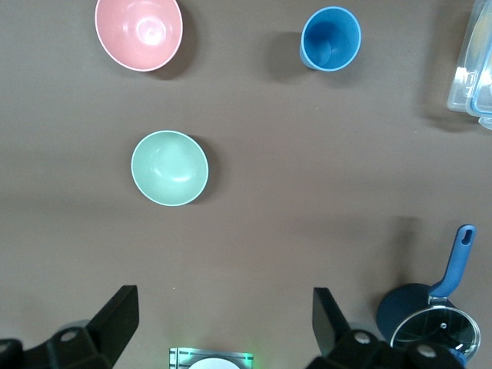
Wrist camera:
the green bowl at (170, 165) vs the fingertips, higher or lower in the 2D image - higher
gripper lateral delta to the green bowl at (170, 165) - 13 cm left
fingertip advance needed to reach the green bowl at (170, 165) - 42 cm
